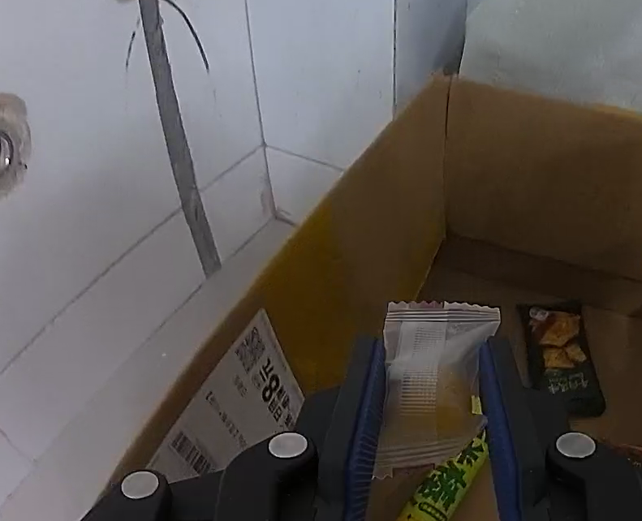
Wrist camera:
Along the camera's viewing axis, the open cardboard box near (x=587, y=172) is 0.270 meters out.
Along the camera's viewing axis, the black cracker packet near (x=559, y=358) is 0.296 meters out.
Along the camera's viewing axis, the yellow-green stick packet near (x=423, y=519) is 0.229 meters out.
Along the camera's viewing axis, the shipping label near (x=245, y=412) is 0.176 meters out.
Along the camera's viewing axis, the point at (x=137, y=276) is 0.347 meters out.
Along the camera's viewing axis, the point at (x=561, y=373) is 0.289 meters out.
